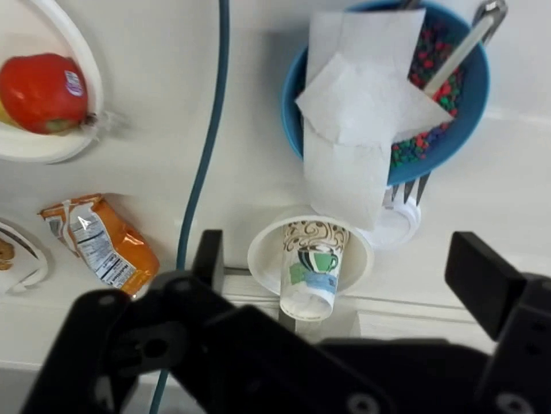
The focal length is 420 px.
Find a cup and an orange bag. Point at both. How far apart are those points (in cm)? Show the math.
Cup: at (314, 239), depth ≈ 51.0 cm
Orange bag: at (98, 236), depth ≈ 52.9 cm
Offset in the image plane ≈ 26.9 cm
Depth offset = 52.9 - 51.0 = 1.9 cm
Distance = √(offset in the image plane² + depth offset²) = √(26.9² + 1.9²) = 27.0 cm
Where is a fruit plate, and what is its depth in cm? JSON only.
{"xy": [34, 29], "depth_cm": 41.5}
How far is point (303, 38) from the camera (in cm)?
40.8
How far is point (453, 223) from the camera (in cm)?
54.8
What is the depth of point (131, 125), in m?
0.488
